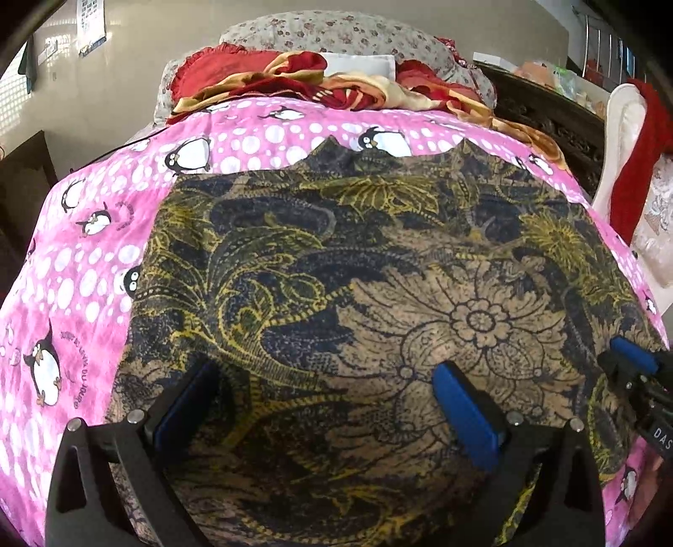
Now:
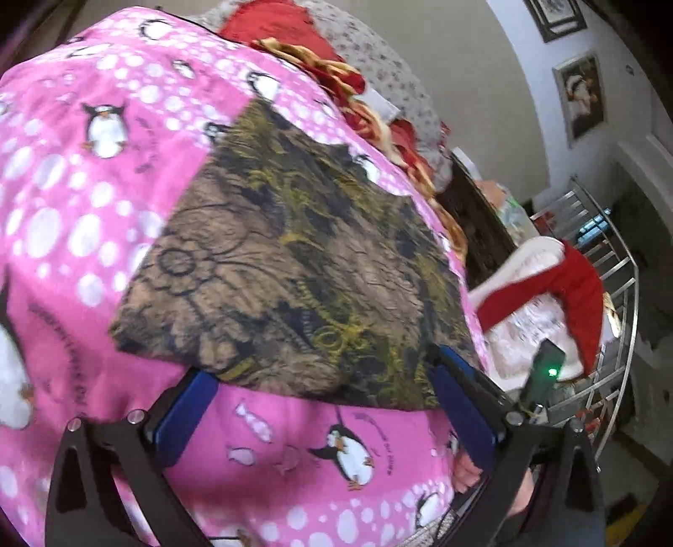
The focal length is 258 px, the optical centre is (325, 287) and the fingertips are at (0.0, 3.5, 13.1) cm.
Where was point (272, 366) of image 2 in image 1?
out of view
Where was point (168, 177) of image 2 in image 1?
[102, 390]
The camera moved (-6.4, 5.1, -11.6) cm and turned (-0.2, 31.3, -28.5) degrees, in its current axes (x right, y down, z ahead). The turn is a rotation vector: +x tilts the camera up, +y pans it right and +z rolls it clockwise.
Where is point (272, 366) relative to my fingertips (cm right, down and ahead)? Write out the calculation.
Same point in image 1: out of view, so can't triangulate
Depth: about 11.8 cm
Right of the camera: about -2.5 cm
Down from the camera: about 3.8 cm
From the fingertips = (right, down, depth) - fingertips = (-2.5, 3.8, 11.8) - (0.0, 3.5, 13.1) = (-2.5, 0.3, -1.3) cm
Would closing now pinch that exact spot? maybe
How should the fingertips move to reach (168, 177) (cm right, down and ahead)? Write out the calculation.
Same point in image 1: (102, 390)
Lens distortion: too large to triangulate
Depth: about 12.6 cm
Right of the camera: about -9.6 cm
Down from the camera: about -6.7 cm
From the fingertips = (right, down, depth) - fingertips = (-9.6, -6.7, 12.6) - (0.0, 3.5, 13.1) = (-9.6, -10.2, -0.5) cm
Would closing now pinch that exact spot? no
